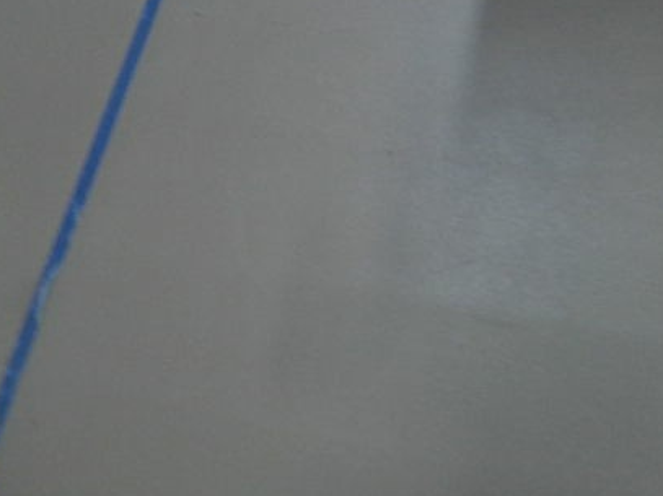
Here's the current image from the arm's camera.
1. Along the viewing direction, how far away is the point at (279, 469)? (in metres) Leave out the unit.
0.359
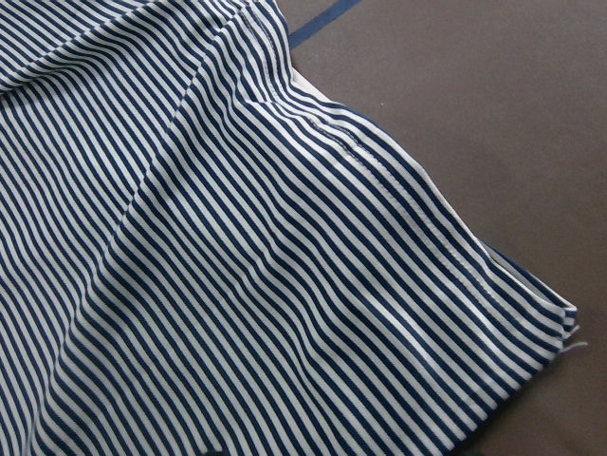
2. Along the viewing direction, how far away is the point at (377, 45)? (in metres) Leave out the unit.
0.261
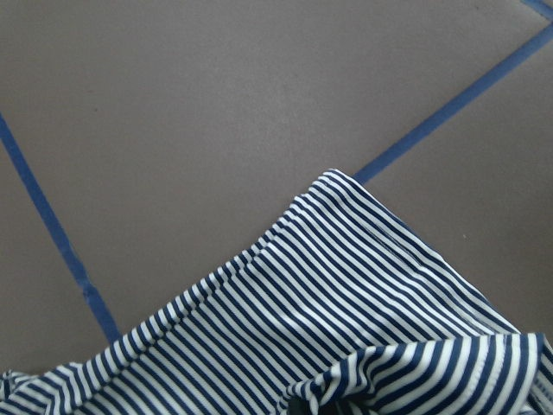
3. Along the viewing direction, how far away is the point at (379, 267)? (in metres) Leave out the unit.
0.250
